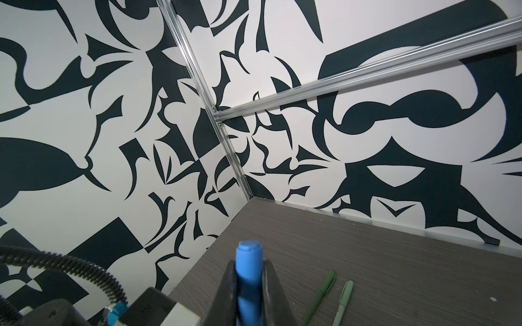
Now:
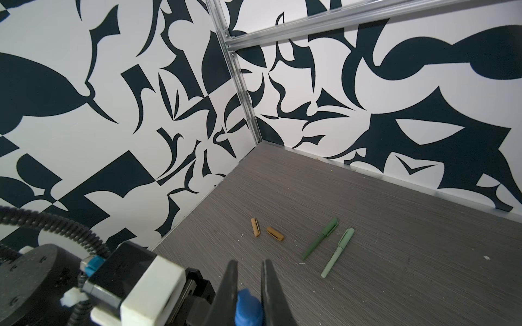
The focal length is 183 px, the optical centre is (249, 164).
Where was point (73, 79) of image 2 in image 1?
[74, 154]
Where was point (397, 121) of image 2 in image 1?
[368, 167]
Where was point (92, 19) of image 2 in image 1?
[100, 107]
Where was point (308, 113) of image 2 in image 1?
[291, 167]
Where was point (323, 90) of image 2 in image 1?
[300, 146]
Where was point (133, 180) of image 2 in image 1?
[120, 249]
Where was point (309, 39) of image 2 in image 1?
[281, 109]
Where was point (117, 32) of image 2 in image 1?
[120, 114]
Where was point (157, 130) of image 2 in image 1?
[149, 195]
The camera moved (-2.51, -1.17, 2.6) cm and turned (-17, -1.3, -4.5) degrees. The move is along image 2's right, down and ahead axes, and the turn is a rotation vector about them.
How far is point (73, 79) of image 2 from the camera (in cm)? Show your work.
In image 1: (74, 154)
Lens distortion: small
With the camera's turn undone = (74, 154) rotated by (17, 1.3, 4.5) degrees = (73, 83)
Disparity in y = 83 − 79 = 4 px, too small to triangulate
Depth by eye ≈ 45.0 cm
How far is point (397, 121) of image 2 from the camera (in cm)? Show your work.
In image 1: (368, 167)
Lens distortion: small
With the camera's turn undone = (368, 167) rotated by (17, 1.3, 4.5) degrees = (380, 121)
Disparity in x = 380 − 397 = -17 px
Pixels from centre = 380 − 249 = 131 px
Depth = (focal length × move right − pixels from centre × move ahead) / disparity = (183 × (-2.51) − 131 × 2.6) / (-17) = (-459.33 − 340.6) / (-17) = -799.93 / (-17) = 47.1 cm
